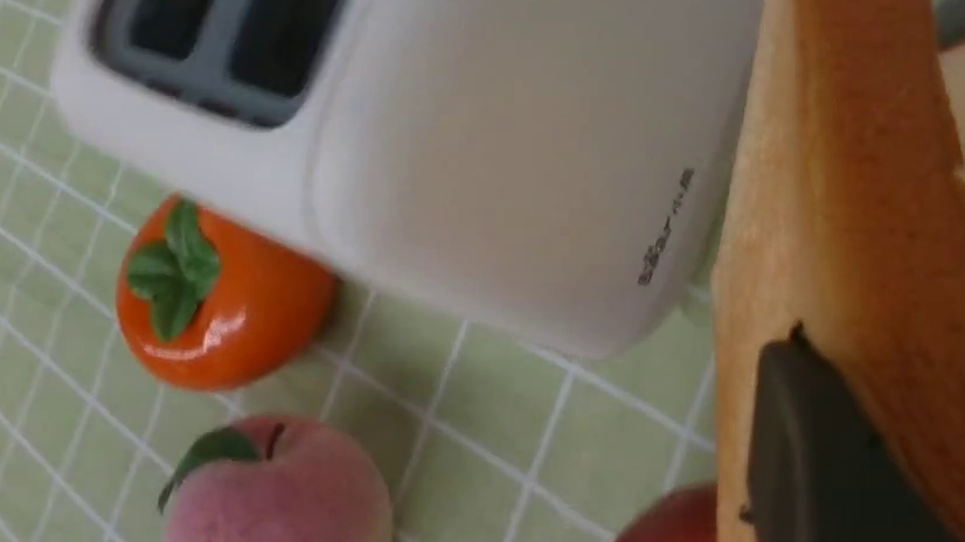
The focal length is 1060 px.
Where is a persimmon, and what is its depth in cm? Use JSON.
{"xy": [223, 296], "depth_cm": 38.8}
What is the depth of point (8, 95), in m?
0.65
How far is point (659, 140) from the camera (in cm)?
28.4
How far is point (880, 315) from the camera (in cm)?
10.4
